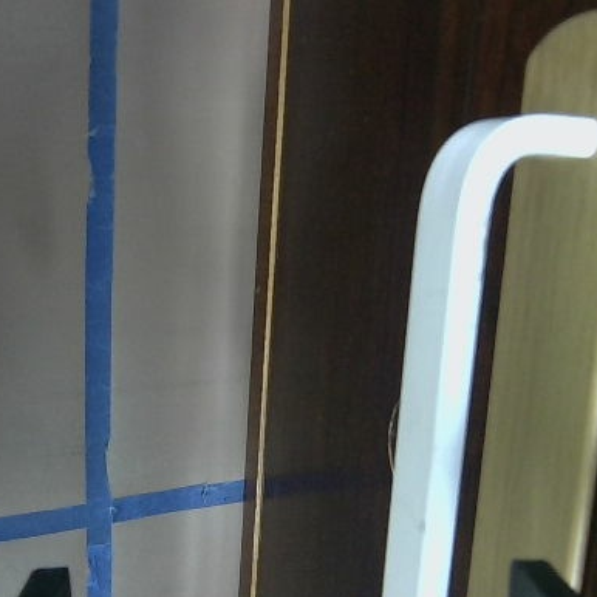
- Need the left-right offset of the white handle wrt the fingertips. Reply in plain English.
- Best guess: 3.1 centimetres right.
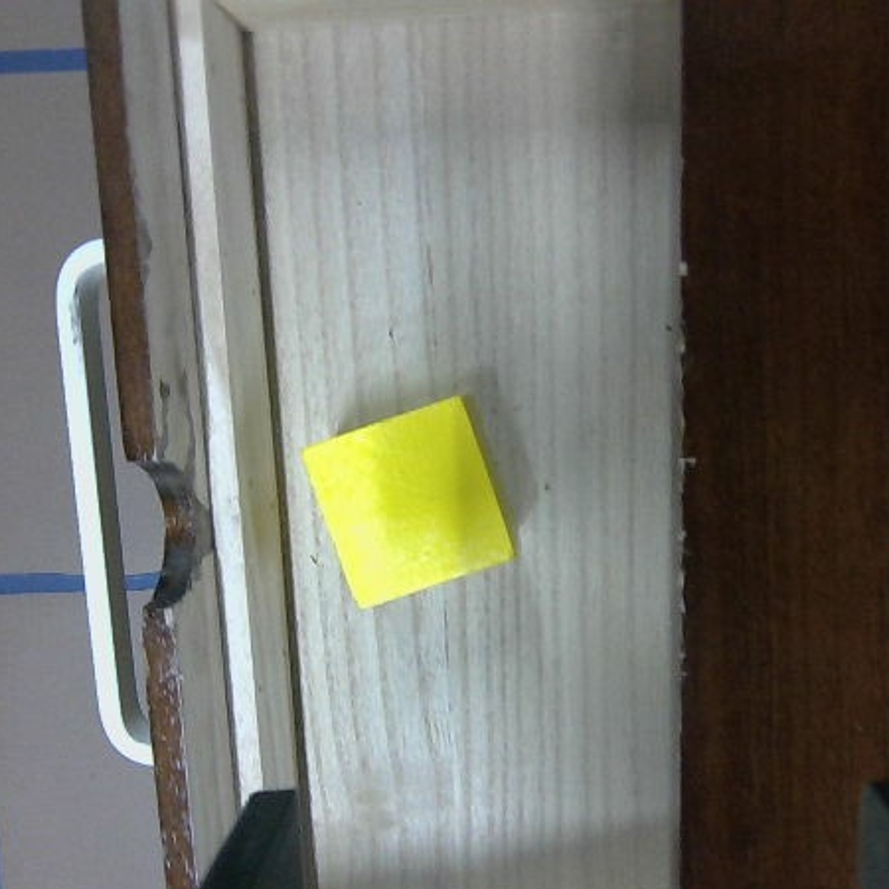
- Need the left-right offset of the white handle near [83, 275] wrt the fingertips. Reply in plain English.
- Best guess: 14.0 centimetres left.
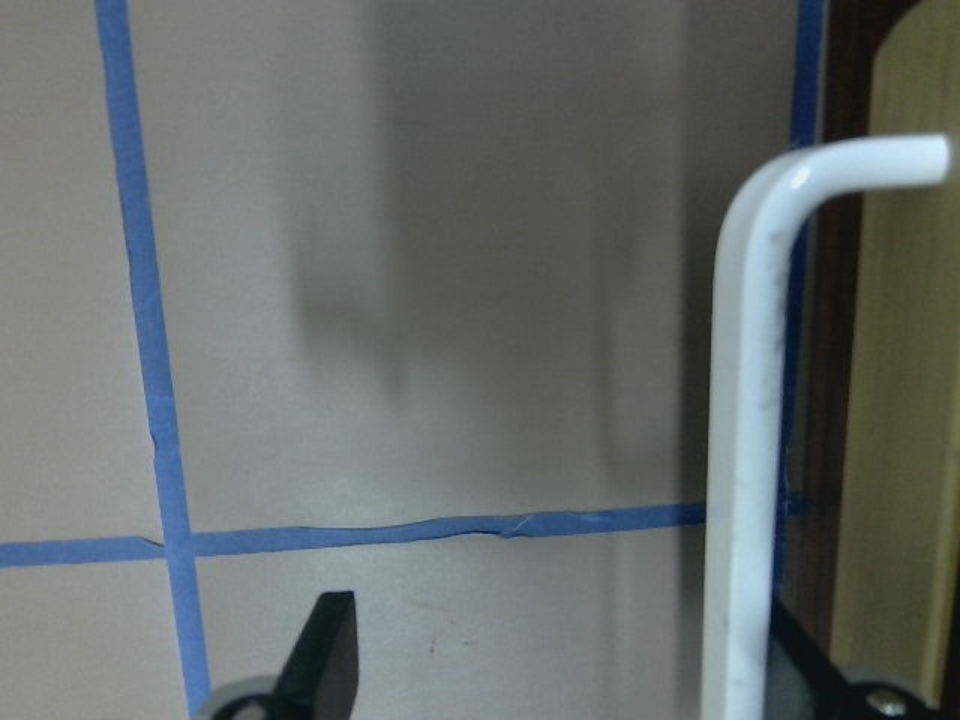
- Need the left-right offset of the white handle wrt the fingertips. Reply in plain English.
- Best guess: 4.6 centimetres right.
